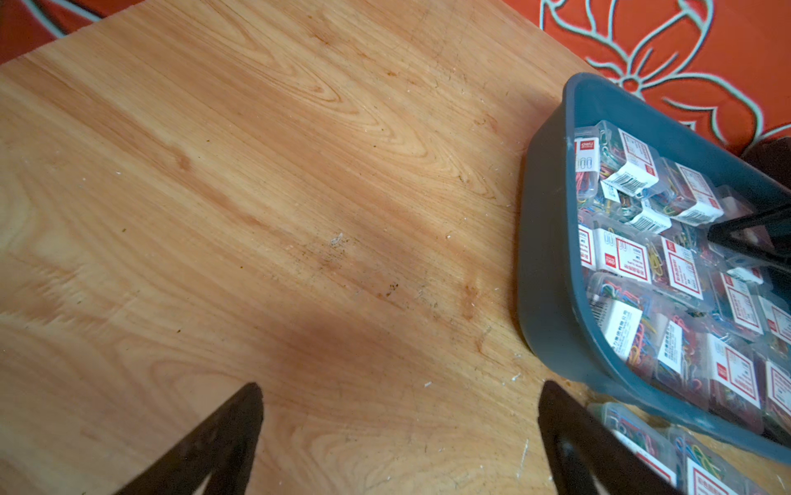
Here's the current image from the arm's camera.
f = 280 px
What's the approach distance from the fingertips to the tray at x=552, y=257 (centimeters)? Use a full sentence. In the pointing direction, the distance still to close between the jaws and the tray at x=552, y=257 is 9.2 cm.
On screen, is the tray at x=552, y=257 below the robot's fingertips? No.
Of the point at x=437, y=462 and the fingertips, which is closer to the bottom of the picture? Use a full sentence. The point at x=437, y=462 is nearer the bottom of the picture than the fingertips.
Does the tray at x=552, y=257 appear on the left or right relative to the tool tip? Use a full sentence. For alignment with the tray at x=552, y=257, the direction of travel is right.
